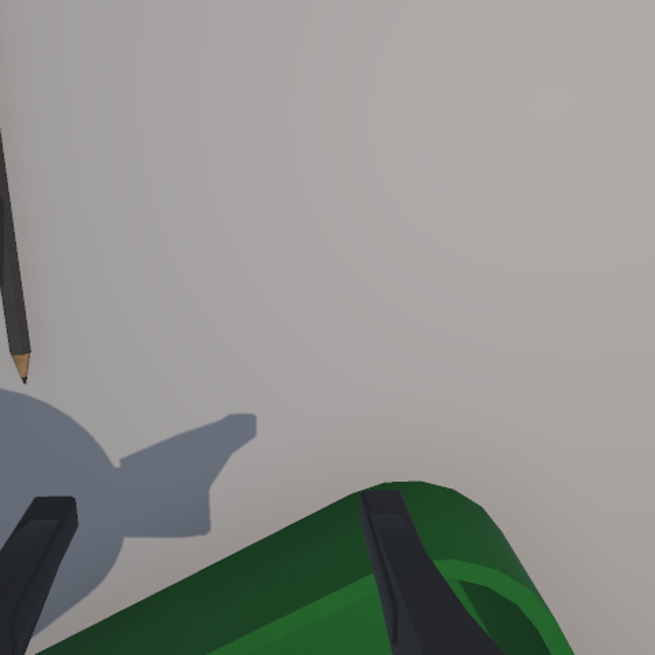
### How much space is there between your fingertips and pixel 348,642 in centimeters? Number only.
15.4

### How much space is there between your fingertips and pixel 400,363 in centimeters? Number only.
11.3

